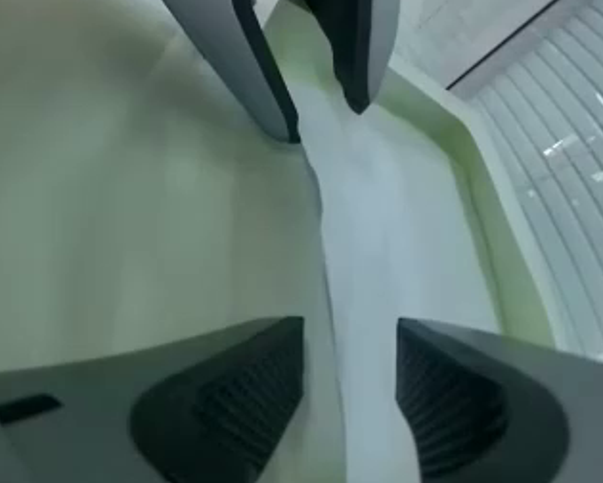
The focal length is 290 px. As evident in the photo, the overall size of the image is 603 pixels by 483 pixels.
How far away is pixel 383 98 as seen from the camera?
0.183 meters

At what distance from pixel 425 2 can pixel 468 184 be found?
0.296 meters

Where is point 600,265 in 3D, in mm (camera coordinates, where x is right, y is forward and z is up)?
(214, 149, -30)

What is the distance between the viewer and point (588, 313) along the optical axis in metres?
0.154

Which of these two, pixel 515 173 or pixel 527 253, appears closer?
pixel 527 253

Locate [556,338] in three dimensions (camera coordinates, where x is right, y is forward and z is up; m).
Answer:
(0.152, 0.138, -0.068)

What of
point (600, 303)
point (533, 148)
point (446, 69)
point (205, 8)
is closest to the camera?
point (205, 8)

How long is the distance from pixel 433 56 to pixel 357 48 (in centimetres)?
24.6

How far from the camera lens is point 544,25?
0.533ft

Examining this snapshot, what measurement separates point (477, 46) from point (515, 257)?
0.707ft

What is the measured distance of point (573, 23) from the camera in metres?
0.145

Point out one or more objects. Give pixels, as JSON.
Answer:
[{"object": "sheet", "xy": [357, 250]}]

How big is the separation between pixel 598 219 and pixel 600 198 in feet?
0.055

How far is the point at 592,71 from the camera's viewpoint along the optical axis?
0.141 meters

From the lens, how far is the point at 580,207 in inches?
6.37

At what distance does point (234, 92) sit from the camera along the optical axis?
11.8 centimetres

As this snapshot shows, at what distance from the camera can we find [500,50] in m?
0.198

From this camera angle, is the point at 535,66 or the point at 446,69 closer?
the point at 535,66
